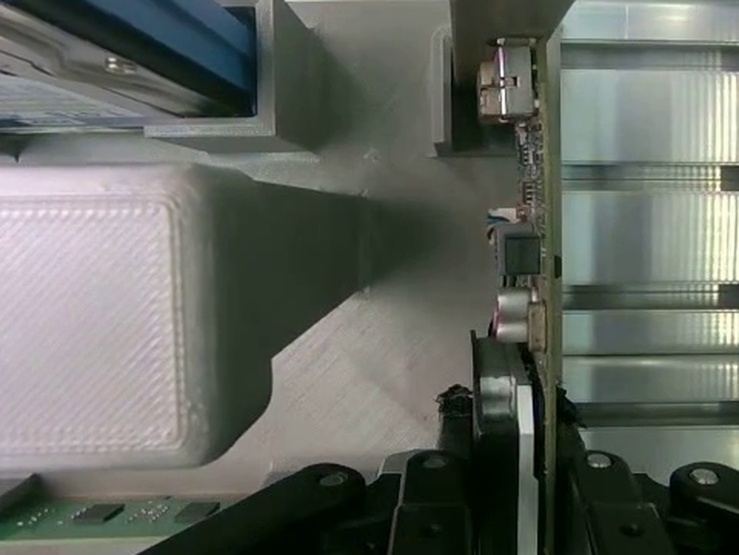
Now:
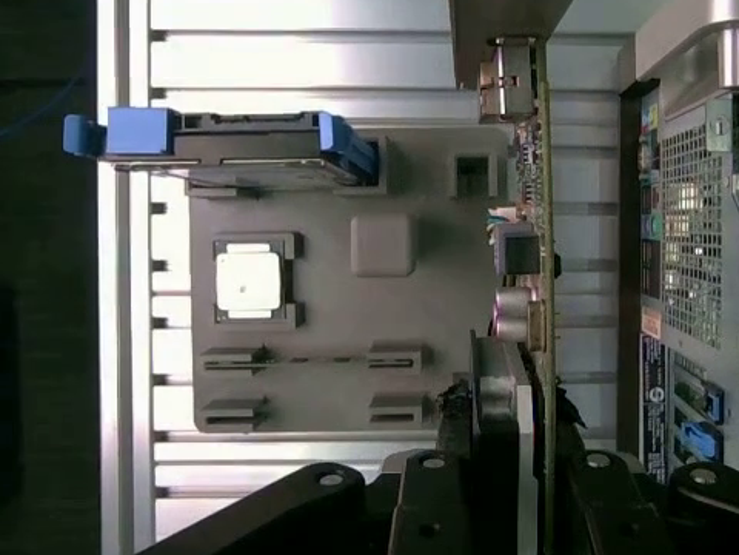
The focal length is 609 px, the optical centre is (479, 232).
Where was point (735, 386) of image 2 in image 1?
out of view
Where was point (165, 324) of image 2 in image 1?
out of view
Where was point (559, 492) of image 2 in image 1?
on the gripper
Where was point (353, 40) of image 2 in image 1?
out of view
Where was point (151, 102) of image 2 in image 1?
out of view
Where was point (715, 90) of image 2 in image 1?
out of view
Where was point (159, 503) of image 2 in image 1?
out of view
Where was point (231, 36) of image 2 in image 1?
out of view
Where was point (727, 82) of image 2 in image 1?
out of view
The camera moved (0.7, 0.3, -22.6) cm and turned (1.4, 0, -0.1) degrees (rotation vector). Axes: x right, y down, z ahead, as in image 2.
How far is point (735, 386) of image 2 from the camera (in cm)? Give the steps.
In image 1: out of view, so can't triangulate
Depth: about 27.0 cm
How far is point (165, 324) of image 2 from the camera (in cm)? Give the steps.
In image 1: out of view, so can't triangulate
Depth: about 42.5 cm
